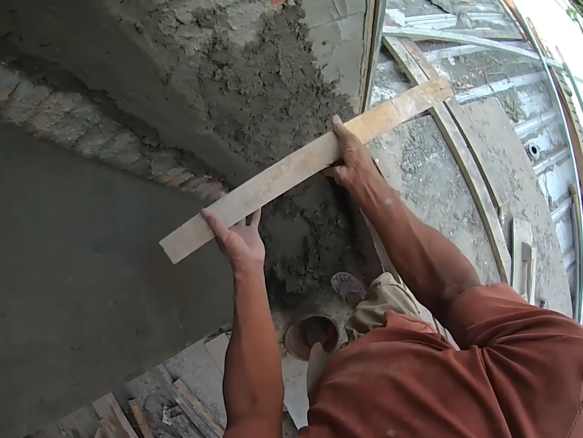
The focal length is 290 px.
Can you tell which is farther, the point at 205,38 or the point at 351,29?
the point at 351,29

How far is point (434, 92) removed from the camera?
1.766 feet

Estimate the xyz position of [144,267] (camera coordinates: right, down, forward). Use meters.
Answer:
(-0.350, 0.109, 0.619)

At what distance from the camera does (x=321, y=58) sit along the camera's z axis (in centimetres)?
60.3

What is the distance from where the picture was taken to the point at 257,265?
0.522m

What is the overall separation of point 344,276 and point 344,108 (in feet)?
2.539

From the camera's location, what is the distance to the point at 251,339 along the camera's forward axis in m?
0.423

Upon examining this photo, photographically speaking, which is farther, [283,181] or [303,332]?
[303,332]

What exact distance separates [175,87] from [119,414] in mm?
2085

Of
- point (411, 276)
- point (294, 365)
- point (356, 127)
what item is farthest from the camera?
point (294, 365)

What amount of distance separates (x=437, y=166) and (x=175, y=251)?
3.215 feet

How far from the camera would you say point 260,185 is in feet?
1.725

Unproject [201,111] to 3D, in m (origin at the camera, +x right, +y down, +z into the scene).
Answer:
(-0.203, -0.248, 0.609)

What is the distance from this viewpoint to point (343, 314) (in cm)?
132.5

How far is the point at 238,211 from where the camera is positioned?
1.723 ft

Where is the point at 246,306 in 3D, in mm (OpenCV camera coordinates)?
(-75, 145, 465)

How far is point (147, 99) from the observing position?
46.6 cm

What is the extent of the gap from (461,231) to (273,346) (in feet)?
2.931

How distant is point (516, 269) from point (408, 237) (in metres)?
0.900

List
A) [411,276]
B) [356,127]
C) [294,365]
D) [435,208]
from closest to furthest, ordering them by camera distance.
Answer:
[411,276] → [356,127] → [435,208] → [294,365]

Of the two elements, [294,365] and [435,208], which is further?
[294,365]

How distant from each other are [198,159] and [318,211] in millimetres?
694

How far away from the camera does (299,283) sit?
131.3 cm
